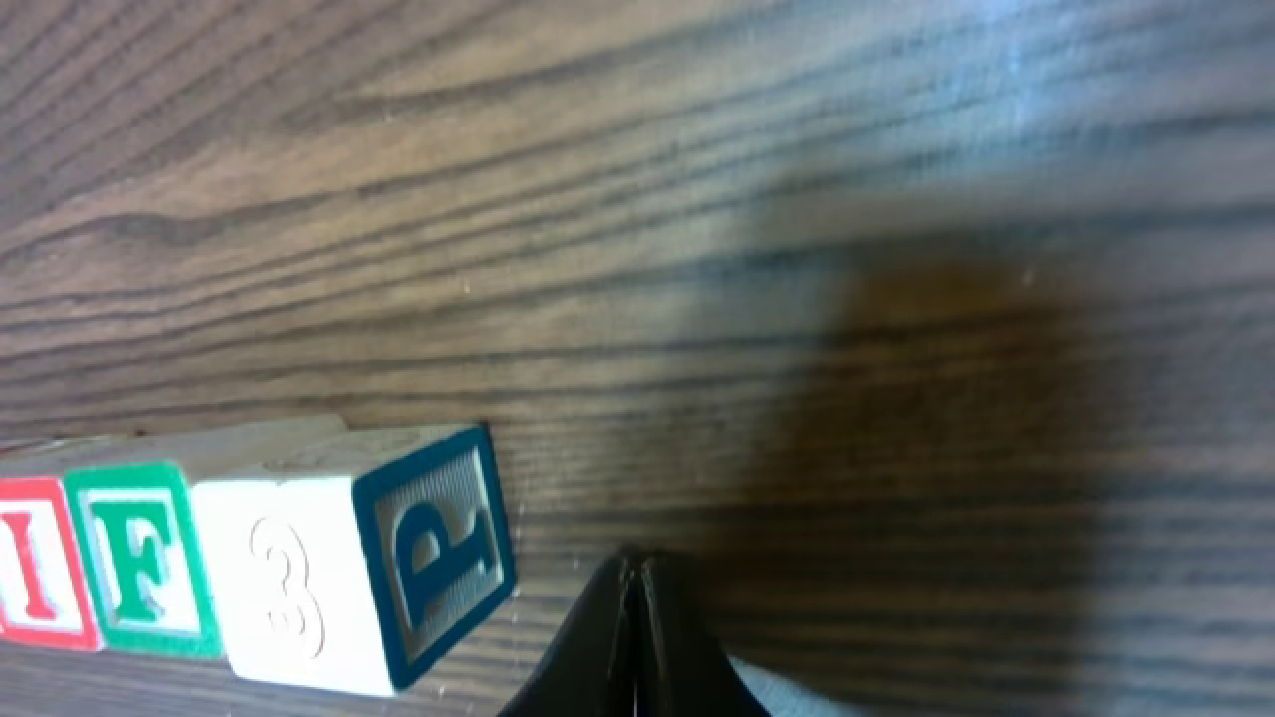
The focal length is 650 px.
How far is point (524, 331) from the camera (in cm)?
10.1
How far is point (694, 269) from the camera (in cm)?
8.9
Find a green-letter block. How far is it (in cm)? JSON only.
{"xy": [130, 500], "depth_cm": 9.4}
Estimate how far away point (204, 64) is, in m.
0.118
